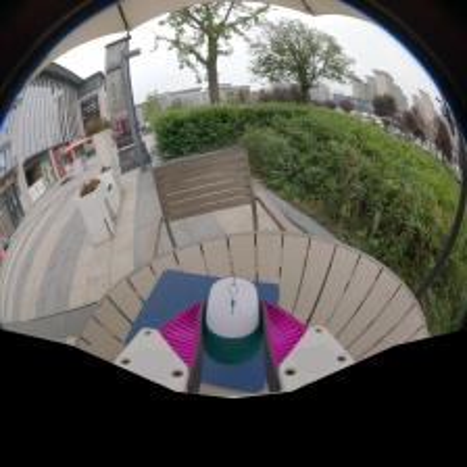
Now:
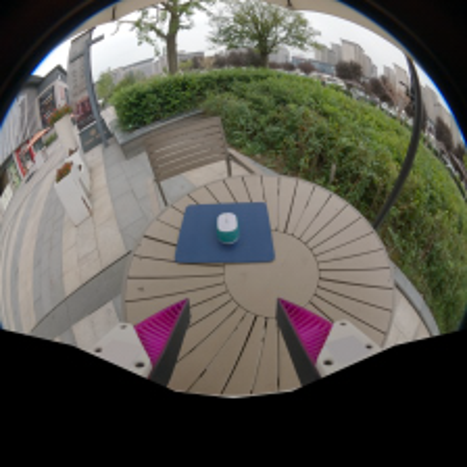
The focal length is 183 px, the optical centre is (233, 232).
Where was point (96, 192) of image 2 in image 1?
[123, 216]
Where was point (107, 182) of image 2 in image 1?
[135, 208]
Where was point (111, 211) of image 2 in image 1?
[131, 240]
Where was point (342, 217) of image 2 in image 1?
[392, 309]
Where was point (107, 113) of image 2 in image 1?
[148, 137]
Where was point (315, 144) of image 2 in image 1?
[359, 189]
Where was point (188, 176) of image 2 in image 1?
[218, 216]
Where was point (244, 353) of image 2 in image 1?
out of view
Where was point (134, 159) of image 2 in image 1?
hidden
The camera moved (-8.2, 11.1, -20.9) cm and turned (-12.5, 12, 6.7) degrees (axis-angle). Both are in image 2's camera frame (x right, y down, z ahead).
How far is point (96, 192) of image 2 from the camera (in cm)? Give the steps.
Same point in image 1: (123, 216)
Lens distortion: too large to triangulate
Depth by eye ~ 195.4 cm
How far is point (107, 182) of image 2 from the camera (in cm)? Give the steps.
Same point in image 1: (135, 208)
Lens distortion: too large to triangulate
Depth by eye ~ 208.0 cm
